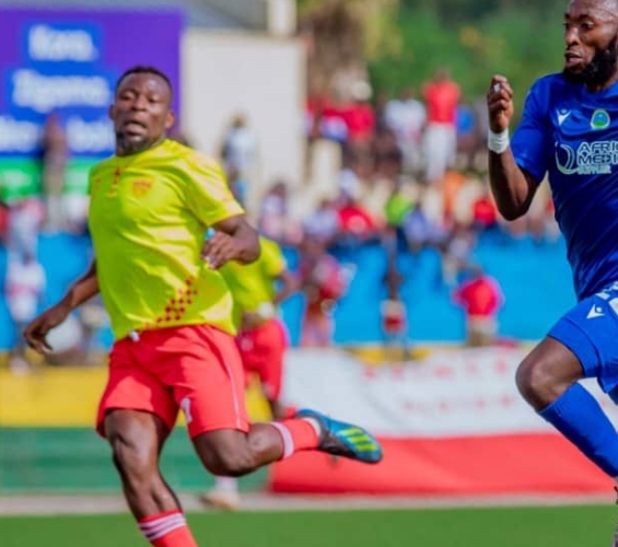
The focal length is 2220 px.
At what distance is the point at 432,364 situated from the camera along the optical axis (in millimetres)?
18521

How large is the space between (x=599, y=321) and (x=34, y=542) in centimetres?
648

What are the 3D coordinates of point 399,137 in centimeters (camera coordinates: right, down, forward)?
(145, -217, 3547)

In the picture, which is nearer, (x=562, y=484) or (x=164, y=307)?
(x=164, y=307)

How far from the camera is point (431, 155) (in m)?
34.7

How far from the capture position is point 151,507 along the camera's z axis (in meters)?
8.75

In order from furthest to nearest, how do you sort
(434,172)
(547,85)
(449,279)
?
(434,172)
(449,279)
(547,85)

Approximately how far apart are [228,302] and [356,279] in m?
18.5

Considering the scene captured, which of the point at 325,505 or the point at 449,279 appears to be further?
the point at 449,279

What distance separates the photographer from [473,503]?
17.0 meters

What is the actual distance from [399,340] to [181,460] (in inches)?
303

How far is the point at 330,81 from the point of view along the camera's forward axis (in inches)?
1909

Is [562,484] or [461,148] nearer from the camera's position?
[562,484]

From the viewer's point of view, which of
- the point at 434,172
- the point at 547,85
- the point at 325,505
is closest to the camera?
the point at 547,85

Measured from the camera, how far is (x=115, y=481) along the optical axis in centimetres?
1913

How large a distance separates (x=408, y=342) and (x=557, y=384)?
19.5m

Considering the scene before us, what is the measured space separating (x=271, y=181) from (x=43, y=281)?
9.28 m

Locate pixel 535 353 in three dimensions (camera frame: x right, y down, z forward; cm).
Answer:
(78, 28, 765)

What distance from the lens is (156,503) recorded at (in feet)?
28.7

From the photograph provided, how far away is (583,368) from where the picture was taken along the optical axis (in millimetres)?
7551

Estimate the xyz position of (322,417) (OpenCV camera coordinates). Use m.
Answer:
(0.05, 0.59, 9.09)

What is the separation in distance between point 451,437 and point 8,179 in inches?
580

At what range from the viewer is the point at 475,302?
2638 cm
